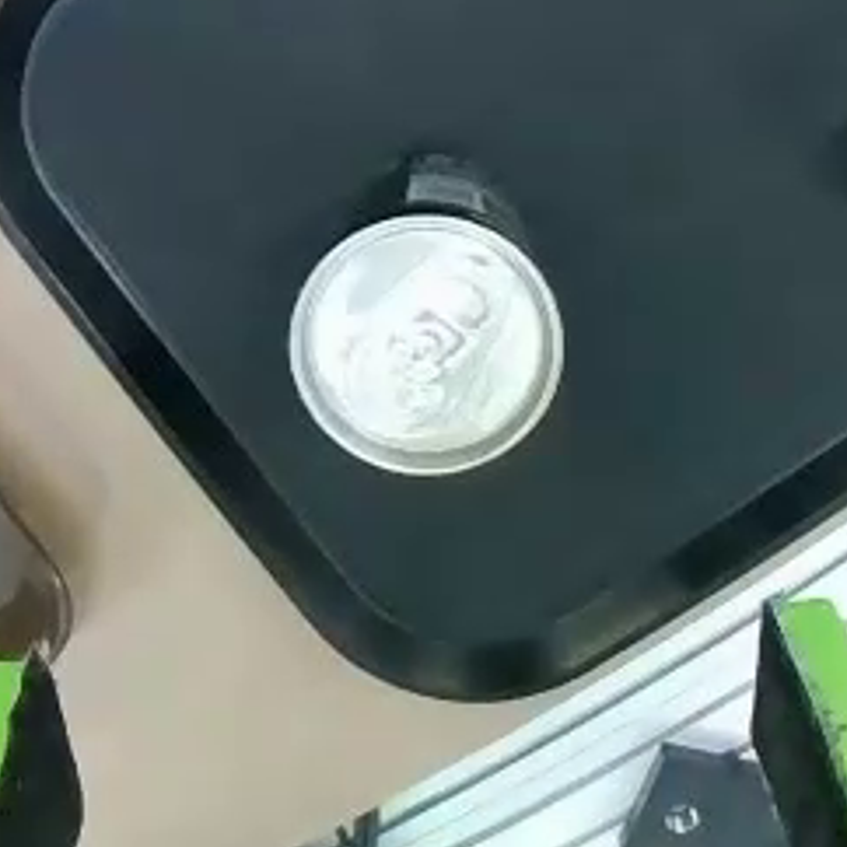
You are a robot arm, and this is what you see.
grip width for the can:
5.5 cm
